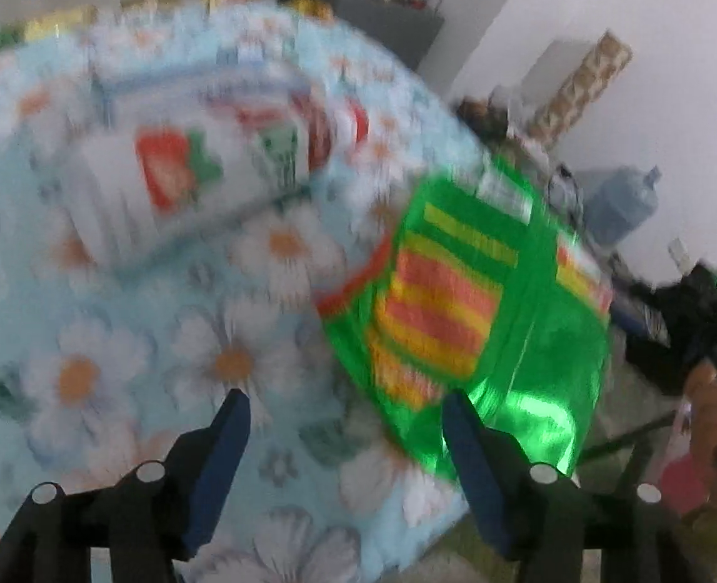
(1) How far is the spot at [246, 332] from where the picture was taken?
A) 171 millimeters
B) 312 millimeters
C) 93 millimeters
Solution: A) 171 millimeters
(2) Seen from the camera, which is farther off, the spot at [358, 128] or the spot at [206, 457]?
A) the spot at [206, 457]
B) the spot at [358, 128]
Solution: B) the spot at [358, 128]
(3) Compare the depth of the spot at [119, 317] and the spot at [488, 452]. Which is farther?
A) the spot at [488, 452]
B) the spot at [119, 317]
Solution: B) the spot at [119, 317]
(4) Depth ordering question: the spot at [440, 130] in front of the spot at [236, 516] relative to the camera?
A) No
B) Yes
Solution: A) No
